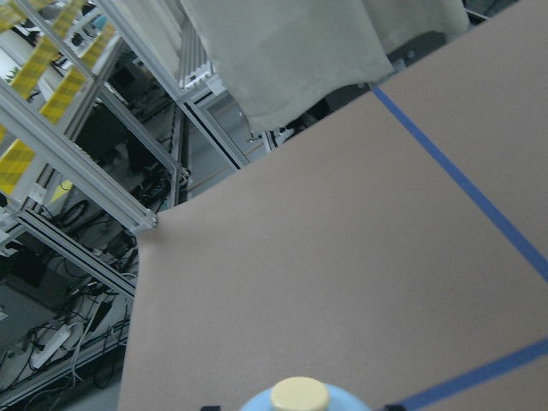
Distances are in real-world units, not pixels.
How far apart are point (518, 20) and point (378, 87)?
18.0cm

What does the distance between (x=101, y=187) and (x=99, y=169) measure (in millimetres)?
25

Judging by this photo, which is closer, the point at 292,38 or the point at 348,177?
the point at 348,177

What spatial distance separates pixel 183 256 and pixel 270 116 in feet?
2.334

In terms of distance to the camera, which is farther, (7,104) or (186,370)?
(7,104)

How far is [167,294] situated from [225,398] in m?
0.183

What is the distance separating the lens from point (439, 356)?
0.930 ft

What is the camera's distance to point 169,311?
0.479 metres

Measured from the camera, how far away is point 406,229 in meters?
0.371

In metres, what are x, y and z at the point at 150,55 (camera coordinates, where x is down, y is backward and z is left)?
(-0.408, -1.066, 0.332)

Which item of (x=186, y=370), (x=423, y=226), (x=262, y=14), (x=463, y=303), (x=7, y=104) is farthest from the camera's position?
(x=262, y=14)

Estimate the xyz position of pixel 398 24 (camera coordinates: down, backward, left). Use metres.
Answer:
(-0.497, -1.078, -0.338)

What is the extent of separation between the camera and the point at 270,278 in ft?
1.394

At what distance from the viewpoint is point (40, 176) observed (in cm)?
142.9

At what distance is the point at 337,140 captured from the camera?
1.710ft

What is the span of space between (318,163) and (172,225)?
24.4 centimetres

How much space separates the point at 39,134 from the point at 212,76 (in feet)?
2.240

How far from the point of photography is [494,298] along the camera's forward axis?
28.9cm

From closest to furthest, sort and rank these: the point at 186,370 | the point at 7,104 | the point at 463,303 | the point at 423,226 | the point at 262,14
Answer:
the point at 463,303 → the point at 423,226 → the point at 186,370 → the point at 7,104 → the point at 262,14

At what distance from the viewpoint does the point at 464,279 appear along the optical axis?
31.0cm

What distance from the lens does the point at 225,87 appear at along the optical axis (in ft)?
3.648

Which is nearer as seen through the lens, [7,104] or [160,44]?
[7,104]

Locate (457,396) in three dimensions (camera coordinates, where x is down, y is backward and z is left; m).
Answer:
(0.125, -0.261, -0.121)
